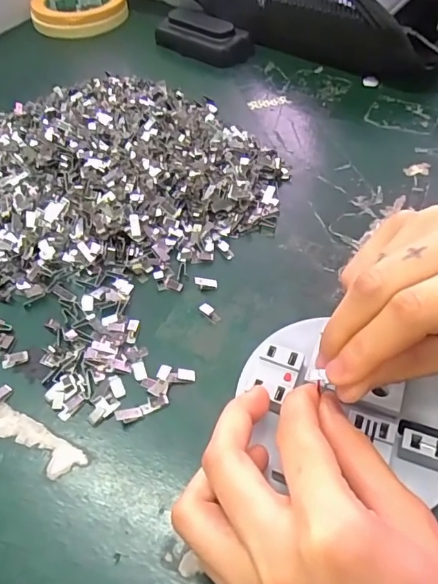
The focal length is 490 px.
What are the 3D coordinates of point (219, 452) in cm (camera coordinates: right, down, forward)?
(0.0, 5.9, 18.4)

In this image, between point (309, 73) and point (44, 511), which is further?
point (309, 73)

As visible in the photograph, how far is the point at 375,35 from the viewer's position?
40.7cm

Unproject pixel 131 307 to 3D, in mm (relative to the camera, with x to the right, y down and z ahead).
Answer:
(-52, 9, 295)

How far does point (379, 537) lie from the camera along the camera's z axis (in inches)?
5.88

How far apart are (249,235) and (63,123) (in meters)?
0.185

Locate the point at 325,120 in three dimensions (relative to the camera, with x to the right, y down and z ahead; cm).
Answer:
(8.9, -14.5, 41.0)

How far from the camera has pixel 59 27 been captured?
21.61 inches

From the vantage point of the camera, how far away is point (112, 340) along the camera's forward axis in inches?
10.89

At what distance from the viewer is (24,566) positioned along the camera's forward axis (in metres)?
0.211

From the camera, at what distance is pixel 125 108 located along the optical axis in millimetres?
395

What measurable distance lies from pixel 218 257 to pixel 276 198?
0.067 metres

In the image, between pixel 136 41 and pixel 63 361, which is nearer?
pixel 63 361

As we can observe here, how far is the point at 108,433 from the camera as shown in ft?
0.807

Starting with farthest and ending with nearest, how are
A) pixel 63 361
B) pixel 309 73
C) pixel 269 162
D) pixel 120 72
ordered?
pixel 120 72 > pixel 309 73 > pixel 269 162 > pixel 63 361

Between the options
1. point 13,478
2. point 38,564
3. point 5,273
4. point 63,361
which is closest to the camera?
point 38,564

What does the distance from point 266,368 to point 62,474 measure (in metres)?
0.108

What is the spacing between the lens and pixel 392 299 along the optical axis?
180 millimetres

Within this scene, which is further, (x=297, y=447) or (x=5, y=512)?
(x=5, y=512)

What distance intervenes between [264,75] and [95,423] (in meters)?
0.364

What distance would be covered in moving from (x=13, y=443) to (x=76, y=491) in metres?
0.043

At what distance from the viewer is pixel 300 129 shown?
403 millimetres

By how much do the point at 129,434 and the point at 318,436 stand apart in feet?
0.347
